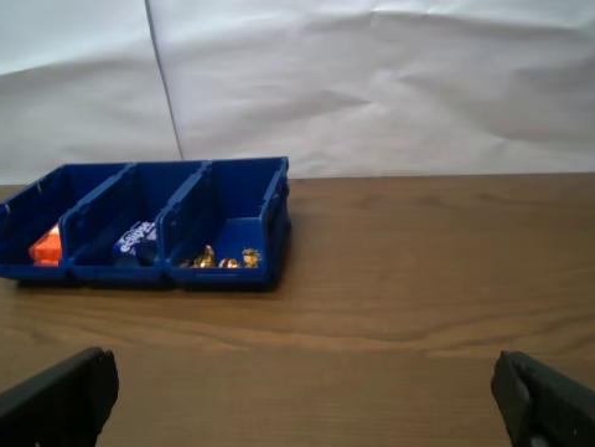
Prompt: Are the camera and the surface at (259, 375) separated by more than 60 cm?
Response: no

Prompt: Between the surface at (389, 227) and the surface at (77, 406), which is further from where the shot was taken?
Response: The surface at (389, 227) is farther.

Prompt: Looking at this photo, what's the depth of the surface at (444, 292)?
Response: It's 36.6 cm away.

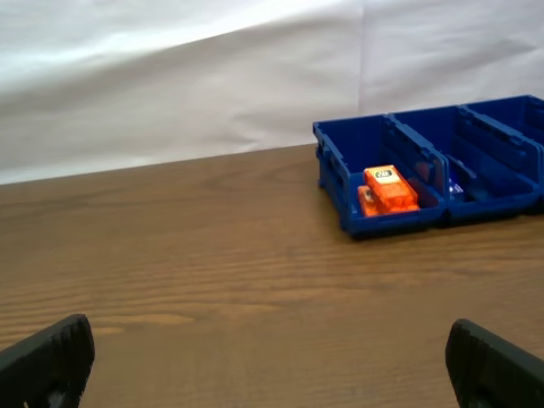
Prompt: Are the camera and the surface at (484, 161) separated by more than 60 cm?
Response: no

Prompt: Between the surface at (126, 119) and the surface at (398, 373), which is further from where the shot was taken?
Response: The surface at (126, 119) is farther.

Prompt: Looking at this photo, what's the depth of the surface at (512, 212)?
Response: It's 39.6 cm away.

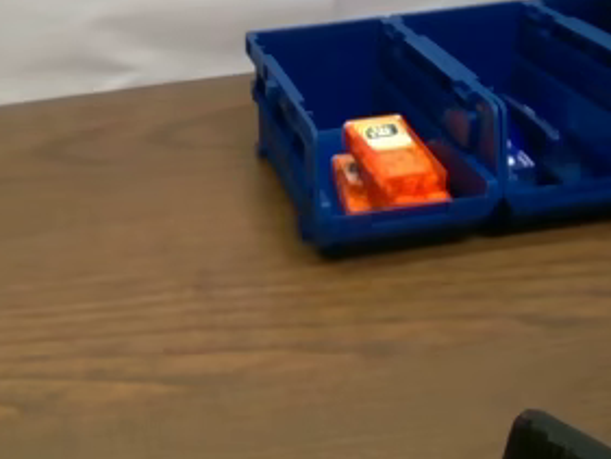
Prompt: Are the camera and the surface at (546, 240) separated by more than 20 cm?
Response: yes

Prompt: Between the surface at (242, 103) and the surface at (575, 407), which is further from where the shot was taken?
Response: The surface at (242, 103) is farther.

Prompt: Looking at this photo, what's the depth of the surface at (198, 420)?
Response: It's 31.0 cm away.

